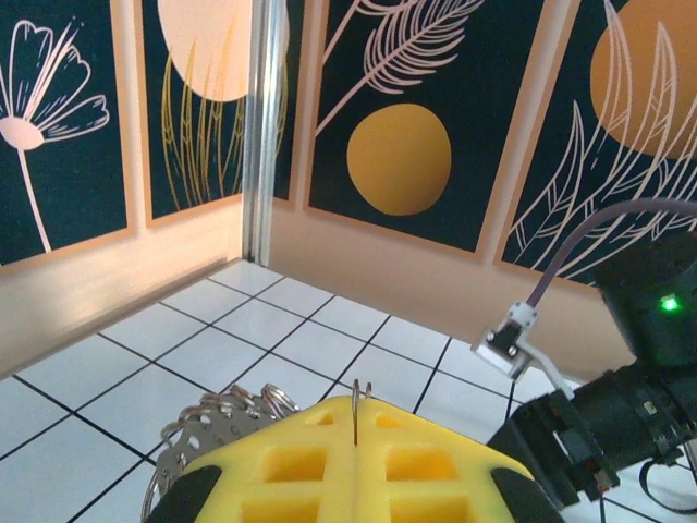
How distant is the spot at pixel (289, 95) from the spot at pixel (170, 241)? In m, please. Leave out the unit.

0.318

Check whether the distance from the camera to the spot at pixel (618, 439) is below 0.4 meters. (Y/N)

Y

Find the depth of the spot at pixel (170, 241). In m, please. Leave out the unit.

0.671

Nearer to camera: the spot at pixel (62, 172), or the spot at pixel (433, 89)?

spot at pixel (62, 172)

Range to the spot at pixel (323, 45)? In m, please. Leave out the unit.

0.686

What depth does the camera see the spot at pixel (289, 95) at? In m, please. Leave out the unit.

0.741

